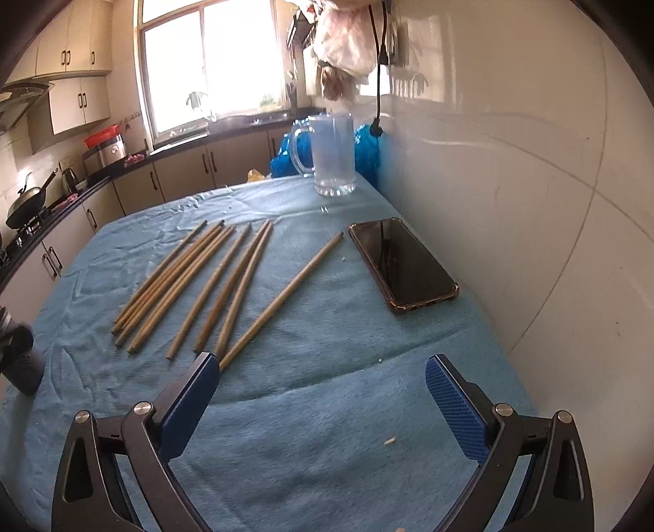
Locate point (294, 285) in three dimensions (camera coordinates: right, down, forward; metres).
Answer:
(-0.029, 0.003, 0.259)

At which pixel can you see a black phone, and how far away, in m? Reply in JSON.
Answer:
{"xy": [403, 264], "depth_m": 0.267}

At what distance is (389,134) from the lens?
55.0 cm

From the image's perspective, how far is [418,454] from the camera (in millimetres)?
129

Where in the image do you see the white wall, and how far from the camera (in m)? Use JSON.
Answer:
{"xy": [531, 205], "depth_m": 0.215}

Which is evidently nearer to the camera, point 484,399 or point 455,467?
point 484,399

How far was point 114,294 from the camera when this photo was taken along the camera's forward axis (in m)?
0.270

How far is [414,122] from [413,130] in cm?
1.9

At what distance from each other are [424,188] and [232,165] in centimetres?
120.6

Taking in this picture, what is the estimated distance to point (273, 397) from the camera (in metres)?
0.171

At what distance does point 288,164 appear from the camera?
2.327ft

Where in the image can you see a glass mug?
(331,156)

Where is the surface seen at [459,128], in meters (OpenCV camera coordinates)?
(0.220, -0.246, 0.302)

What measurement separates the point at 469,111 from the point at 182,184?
1.524 m

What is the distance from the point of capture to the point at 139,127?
131.7cm

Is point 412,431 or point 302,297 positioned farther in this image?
point 302,297

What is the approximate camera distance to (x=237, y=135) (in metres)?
1.185

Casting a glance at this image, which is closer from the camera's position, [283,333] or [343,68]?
[283,333]

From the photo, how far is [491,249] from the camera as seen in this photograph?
0.314 metres

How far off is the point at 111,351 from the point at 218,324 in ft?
0.465
